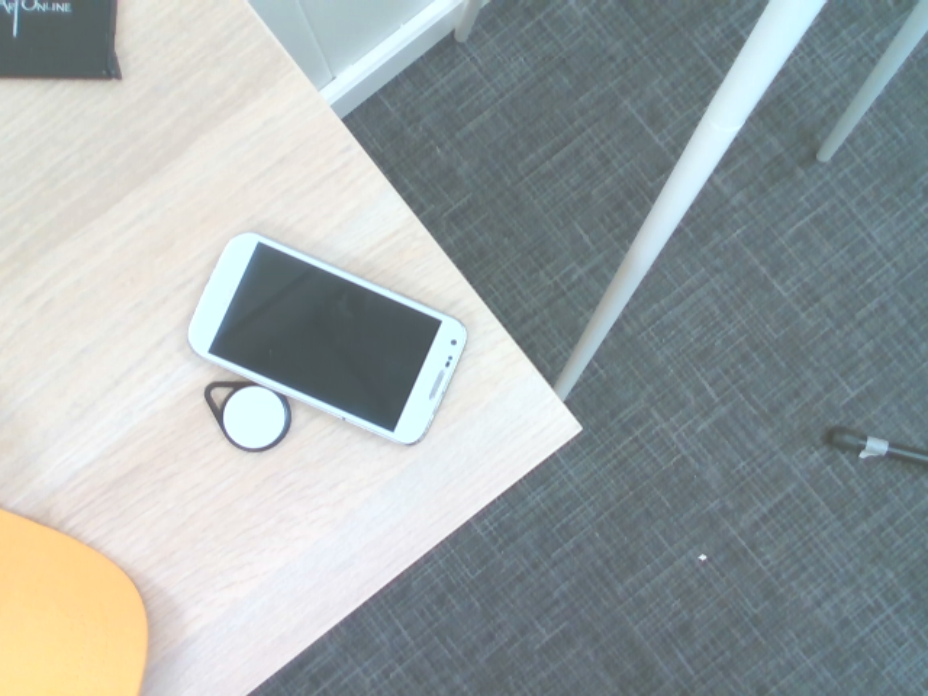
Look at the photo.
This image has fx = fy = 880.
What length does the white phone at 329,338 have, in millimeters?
Around 126 millimeters, longest side.
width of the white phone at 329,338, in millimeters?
Looks like 65 millimeters.
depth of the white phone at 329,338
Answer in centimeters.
42.1 centimeters.
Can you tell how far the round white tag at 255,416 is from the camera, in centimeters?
42.2 centimeters or so.
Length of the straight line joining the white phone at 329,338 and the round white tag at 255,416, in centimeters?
Somewhere around 5.2 centimeters.
